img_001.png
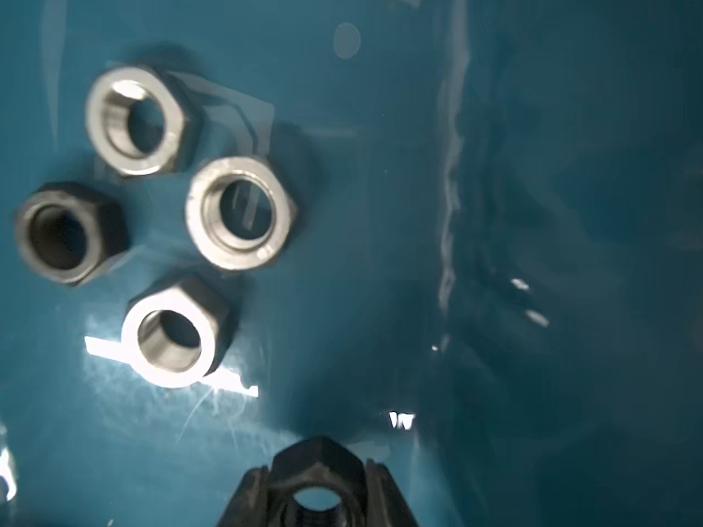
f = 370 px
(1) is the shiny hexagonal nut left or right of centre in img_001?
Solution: Left
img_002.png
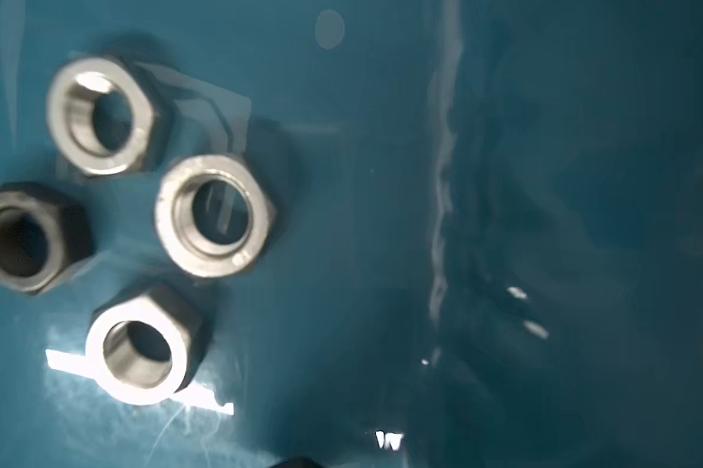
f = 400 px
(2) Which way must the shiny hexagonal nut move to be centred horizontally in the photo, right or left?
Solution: Right
